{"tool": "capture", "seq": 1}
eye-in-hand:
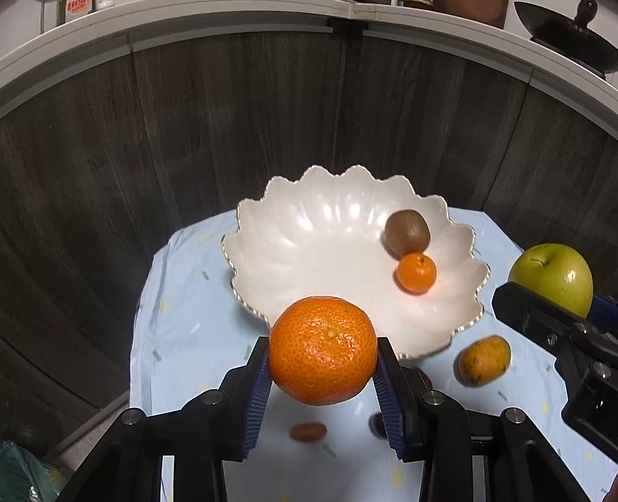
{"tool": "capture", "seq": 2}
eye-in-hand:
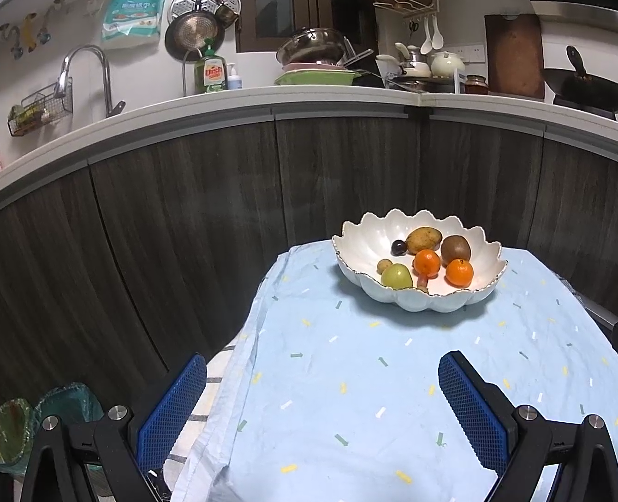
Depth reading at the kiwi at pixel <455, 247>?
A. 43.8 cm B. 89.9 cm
A. 43.8 cm
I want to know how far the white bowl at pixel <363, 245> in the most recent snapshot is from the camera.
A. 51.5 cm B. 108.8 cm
A. 51.5 cm
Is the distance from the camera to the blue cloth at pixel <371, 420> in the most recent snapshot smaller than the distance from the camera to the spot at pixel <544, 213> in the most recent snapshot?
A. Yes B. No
A. Yes
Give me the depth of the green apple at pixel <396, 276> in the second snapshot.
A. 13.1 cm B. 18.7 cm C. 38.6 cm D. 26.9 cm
C. 38.6 cm
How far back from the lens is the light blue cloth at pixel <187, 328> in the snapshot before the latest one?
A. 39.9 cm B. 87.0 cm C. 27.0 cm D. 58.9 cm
C. 27.0 cm
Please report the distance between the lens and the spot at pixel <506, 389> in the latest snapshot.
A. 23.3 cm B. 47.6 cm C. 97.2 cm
A. 23.3 cm
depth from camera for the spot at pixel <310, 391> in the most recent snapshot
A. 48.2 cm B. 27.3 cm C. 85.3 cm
B. 27.3 cm
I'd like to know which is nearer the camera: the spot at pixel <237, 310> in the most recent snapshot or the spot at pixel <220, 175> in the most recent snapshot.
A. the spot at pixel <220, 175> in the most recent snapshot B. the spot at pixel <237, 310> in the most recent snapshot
A. the spot at pixel <220, 175> in the most recent snapshot
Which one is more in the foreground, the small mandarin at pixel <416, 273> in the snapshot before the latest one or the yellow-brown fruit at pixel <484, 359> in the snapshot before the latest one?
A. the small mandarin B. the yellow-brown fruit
B. the yellow-brown fruit
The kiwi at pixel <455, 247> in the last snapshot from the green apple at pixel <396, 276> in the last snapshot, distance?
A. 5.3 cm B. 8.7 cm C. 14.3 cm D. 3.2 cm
C. 14.3 cm
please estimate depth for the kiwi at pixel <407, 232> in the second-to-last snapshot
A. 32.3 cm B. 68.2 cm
A. 32.3 cm
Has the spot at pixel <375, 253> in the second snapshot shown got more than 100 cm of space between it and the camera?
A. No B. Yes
A. No
